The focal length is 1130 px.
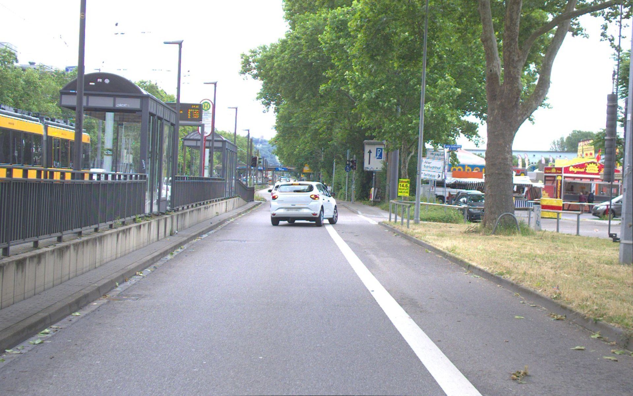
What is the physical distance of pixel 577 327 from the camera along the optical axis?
39.8 feet

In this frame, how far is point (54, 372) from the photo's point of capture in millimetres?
8683

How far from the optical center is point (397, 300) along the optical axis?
572 inches

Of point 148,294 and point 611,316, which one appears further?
point 148,294

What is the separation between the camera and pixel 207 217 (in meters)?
34.9

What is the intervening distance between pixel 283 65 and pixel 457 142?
66.9ft

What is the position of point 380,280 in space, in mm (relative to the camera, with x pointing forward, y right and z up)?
(17422, 1014, -1320)

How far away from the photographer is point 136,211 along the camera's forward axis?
21172 millimetres

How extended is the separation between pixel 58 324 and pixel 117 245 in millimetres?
6507

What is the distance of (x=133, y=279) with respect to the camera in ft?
54.2

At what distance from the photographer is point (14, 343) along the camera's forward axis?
31.8 feet

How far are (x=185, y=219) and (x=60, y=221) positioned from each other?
46.0ft

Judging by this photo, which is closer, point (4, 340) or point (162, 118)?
point (4, 340)

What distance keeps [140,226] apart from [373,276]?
15.8ft

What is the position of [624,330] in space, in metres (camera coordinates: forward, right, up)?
(10.98, 3.01, -1.32)

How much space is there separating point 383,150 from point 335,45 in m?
15.5

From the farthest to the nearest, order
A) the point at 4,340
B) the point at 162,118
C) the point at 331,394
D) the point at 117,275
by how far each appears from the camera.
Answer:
the point at 162,118 → the point at 117,275 → the point at 4,340 → the point at 331,394

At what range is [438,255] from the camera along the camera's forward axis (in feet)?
77.4

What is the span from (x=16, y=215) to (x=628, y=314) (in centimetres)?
655

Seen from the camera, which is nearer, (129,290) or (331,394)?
(331,394)

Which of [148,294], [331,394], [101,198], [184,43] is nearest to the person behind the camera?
[331,394]

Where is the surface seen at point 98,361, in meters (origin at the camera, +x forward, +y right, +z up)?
(9.31, -1.78, -1.37)

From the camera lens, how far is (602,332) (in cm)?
1154
